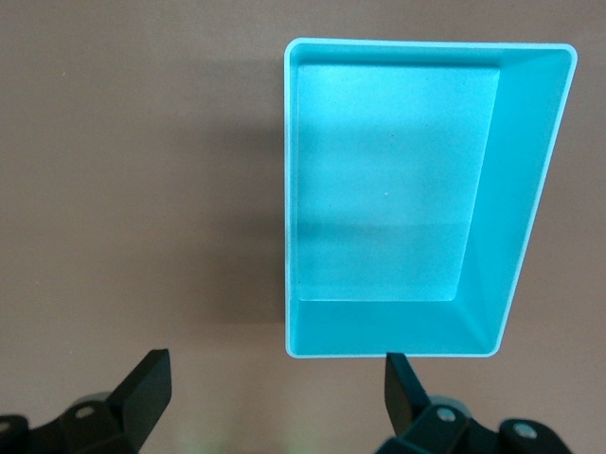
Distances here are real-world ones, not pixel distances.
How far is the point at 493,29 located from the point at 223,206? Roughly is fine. 355 mm
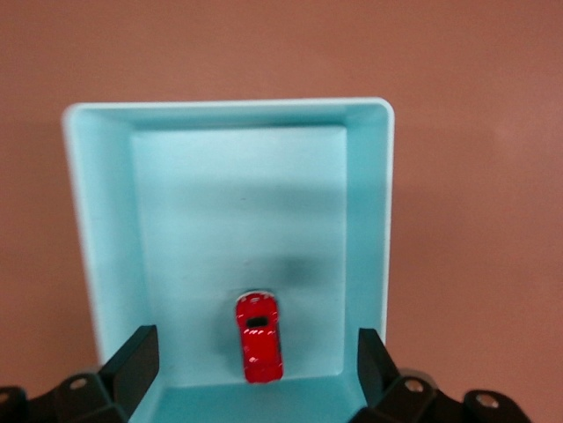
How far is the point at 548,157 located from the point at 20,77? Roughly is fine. 557 mm
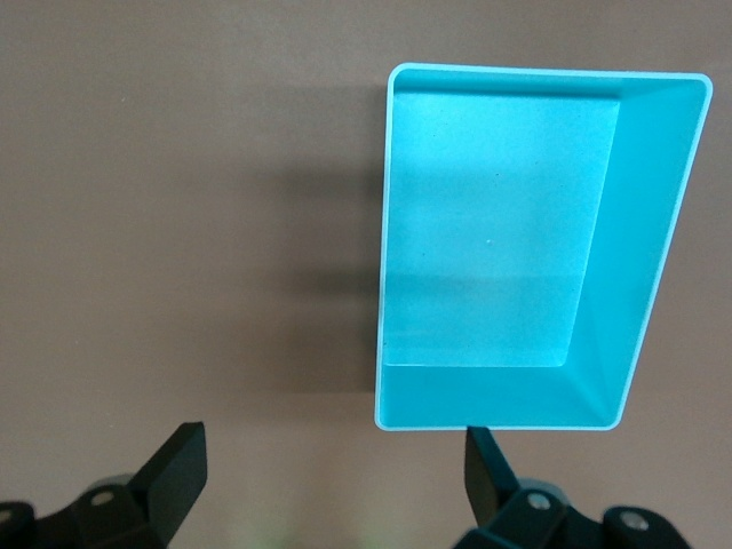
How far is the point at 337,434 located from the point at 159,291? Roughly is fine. 269 mm
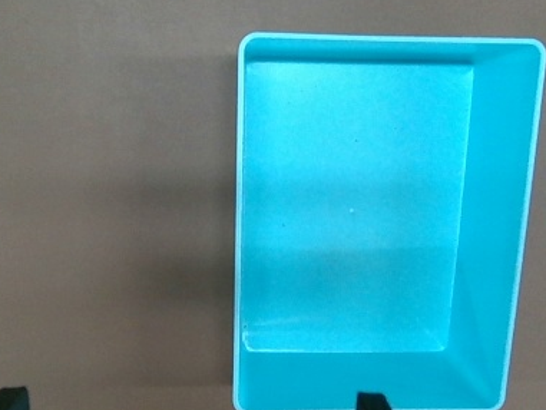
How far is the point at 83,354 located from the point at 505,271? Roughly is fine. 413 mm
